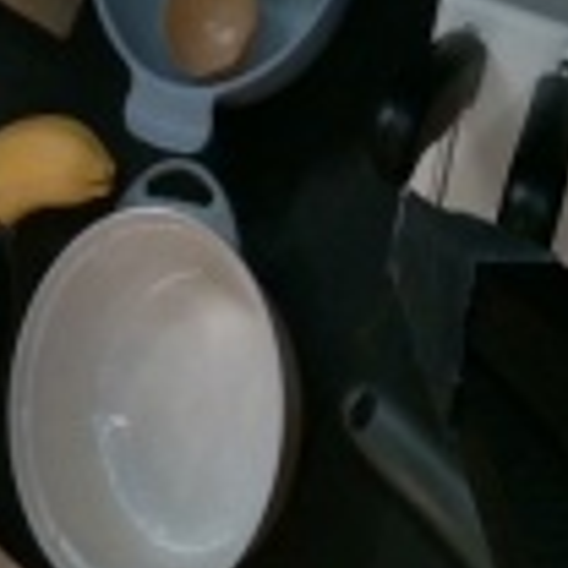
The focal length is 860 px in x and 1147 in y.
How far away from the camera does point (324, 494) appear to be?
0.372 meters

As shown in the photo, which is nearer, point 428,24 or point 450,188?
point 450,188

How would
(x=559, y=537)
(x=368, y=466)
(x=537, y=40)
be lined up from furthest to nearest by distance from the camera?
1. (x=368, y=466)
2. (x=537, y=40)
3. (x=559, y=537)

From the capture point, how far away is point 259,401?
380mm

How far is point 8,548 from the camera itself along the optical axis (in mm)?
415

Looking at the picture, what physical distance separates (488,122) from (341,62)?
0.505ft

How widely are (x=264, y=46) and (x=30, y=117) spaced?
134mm

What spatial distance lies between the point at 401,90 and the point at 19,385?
0.211m

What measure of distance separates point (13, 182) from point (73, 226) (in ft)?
0.120

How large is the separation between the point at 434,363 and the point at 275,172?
0.257m

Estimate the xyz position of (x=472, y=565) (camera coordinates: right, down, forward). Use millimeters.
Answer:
(64, 73, 321)

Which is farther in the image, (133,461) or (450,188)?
(133,461)

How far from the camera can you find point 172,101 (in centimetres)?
34.8

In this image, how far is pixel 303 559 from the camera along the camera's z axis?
37.2cm

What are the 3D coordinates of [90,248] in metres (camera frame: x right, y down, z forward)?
(-0.082, -0.011, 0.357)

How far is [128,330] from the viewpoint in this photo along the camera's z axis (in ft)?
1.285

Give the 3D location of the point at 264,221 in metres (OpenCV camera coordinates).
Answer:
(-0.009, -0.021, 0.391)

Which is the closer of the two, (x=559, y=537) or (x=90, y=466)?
(x=559, y=537)

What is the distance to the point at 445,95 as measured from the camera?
213 millimetres

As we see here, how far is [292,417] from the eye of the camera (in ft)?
1.125

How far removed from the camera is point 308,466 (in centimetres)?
37.5

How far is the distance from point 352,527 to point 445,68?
0.624 feet

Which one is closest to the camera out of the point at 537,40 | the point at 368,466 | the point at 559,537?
the point at 559,537
